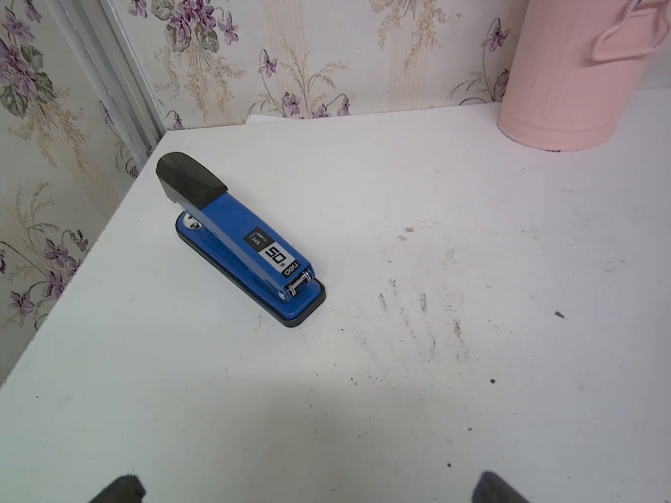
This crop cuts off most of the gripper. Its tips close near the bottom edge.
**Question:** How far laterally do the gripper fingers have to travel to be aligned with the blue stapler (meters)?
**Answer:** left: 0.058 m

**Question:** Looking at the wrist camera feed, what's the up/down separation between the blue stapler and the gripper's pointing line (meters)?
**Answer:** up: 0.026 m

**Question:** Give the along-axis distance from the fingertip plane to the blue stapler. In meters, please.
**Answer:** 0.155 m

